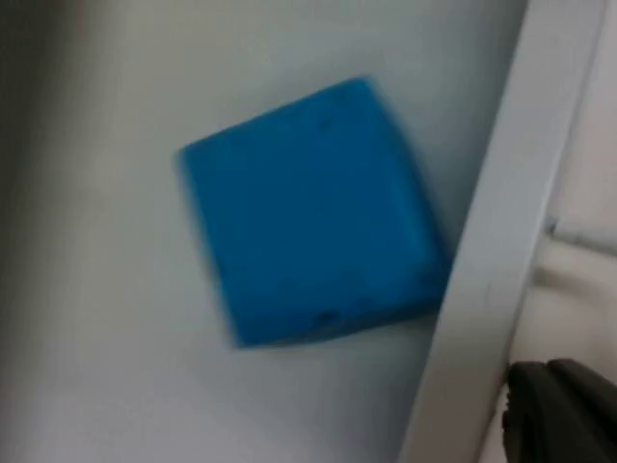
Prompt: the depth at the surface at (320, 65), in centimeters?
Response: About 20.2 centimetres.

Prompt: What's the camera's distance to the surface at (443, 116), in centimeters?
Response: About 18.1 centimetres.

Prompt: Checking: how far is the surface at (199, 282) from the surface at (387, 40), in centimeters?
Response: About 10.4 centimetres.

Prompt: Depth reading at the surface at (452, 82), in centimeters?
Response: About 18.2 centimetres.

